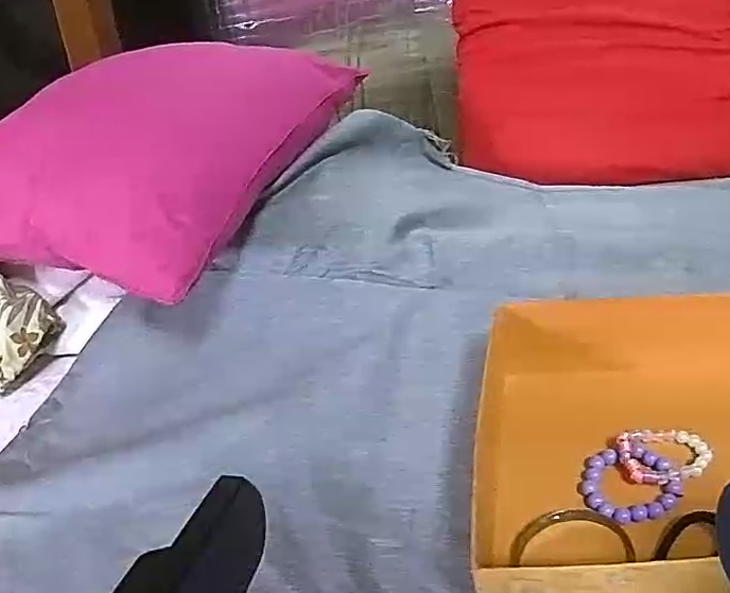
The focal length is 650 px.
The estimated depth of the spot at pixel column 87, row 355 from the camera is 56.6 cm.
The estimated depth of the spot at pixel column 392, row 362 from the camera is 48.1 cm.
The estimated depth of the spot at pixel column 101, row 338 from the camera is 57.7 cm.
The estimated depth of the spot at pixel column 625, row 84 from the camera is 70.8 cm.
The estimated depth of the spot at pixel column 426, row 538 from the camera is 34.9 cm.
